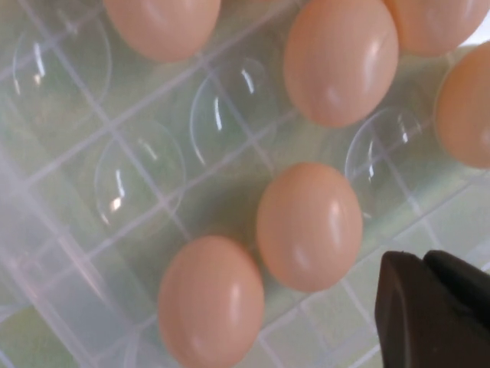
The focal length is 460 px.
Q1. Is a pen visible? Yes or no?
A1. no

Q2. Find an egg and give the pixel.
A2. [309, 225]

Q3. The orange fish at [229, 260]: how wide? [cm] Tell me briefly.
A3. The camera can't see the orange fish from here.

